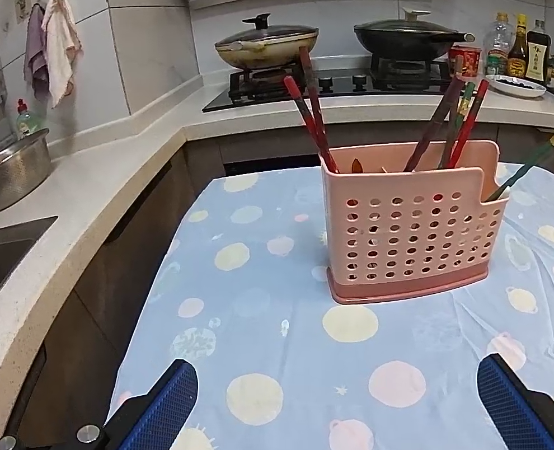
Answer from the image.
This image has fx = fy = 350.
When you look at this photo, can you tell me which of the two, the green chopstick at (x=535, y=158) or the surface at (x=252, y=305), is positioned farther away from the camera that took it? surface at (x=252, y=305)
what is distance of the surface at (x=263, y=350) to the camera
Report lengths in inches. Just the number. 12.3
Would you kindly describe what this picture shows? A pink perforated holder with chopsticks in it stands on a light blue patterned cloth in a kitchen, with a stove, pans and bottles on the counter behind it and two dark blue gripper fingers in the foreground.
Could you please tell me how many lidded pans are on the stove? There are two lidded pans on the stove.
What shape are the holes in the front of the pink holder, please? The holes are round.
